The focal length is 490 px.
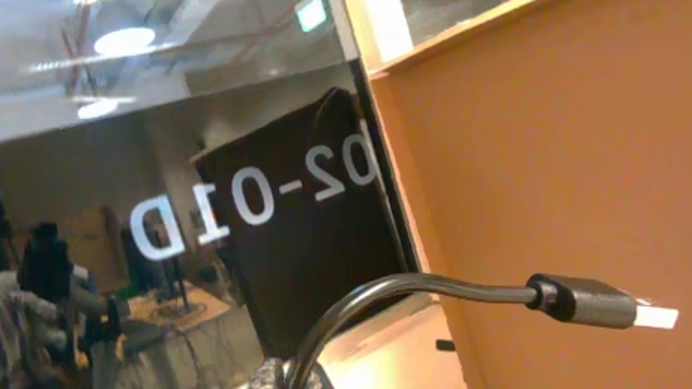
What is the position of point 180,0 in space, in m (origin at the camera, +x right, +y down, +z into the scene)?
(-0.238, -0.279, 0.685)

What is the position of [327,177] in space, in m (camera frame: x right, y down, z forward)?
(-0.032, -0.027, 0.806)

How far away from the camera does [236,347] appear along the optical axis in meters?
0.702

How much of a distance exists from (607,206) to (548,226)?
0.083 meters

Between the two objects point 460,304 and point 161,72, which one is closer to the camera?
point 161,72

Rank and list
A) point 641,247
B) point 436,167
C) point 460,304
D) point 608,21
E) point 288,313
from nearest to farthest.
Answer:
point 608,21 → point 641,247 → point 288,313 → point 436,167 → point 460,304

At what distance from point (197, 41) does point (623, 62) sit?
1.769 feet

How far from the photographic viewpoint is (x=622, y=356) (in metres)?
0.655

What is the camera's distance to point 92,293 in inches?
23.55

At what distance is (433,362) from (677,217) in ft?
1.444

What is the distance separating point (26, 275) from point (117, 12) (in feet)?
1.197

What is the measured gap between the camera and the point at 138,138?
64.2cm

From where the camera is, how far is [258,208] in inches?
28.91

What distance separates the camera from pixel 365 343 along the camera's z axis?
0.784m

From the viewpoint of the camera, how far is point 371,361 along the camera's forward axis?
2.550ft

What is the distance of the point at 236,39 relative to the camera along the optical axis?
73.0 cm

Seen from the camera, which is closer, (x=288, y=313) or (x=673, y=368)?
(x=673, y=368)

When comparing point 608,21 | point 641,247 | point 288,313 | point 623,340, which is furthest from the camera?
point 288,313

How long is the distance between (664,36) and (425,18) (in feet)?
1.552

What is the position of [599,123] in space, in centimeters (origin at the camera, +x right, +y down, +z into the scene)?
(29.0, -8.1, 59.4)

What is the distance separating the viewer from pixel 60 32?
0.596 meters

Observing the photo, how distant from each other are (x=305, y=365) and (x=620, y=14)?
594mm
